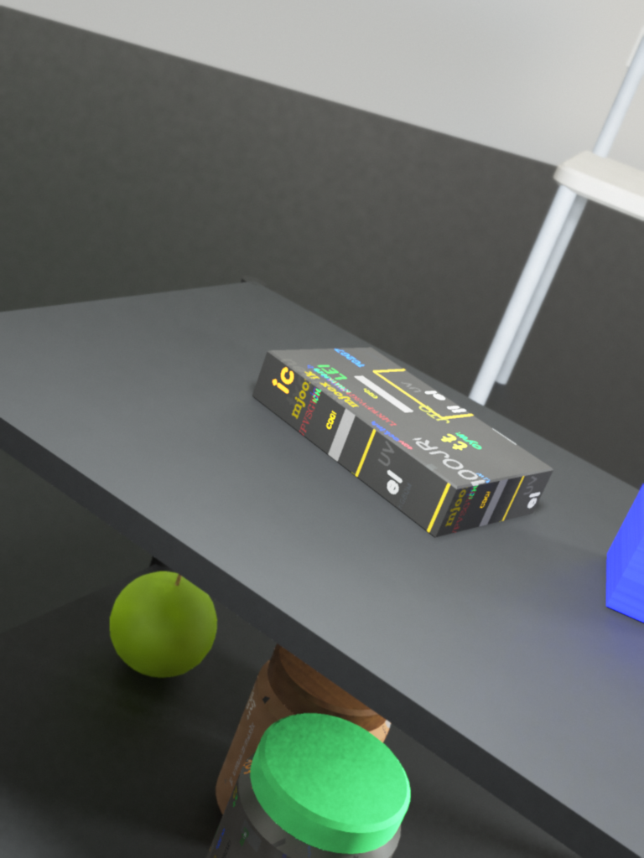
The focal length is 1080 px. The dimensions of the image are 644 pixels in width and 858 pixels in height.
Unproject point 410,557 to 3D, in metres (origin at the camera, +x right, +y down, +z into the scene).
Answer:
(0.034, 0.050, 0.416)

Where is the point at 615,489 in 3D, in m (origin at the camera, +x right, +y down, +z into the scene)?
(0.150, 0.031, 0.554)

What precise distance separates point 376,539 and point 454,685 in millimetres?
84

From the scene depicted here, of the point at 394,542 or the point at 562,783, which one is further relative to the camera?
the point at 394,542

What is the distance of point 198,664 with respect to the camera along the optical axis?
0.66m

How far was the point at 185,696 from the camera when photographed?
0.63m

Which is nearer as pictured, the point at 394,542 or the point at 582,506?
the point at 394,542

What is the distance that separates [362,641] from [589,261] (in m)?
3.42

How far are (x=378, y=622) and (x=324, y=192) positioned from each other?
2.90 meters

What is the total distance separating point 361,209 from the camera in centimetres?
311.6

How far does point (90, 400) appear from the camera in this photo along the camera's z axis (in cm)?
44.4

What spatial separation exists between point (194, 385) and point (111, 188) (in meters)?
2.04

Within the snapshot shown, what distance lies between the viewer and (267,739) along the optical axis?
43.2 centimetres

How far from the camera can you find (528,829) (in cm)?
62.6

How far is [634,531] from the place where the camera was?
440 mm

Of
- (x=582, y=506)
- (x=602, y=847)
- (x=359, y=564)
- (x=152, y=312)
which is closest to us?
(x=602, y=847)

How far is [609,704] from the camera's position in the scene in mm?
370

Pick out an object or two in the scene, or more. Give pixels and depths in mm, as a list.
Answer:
- jar [314,794]: 413 mm
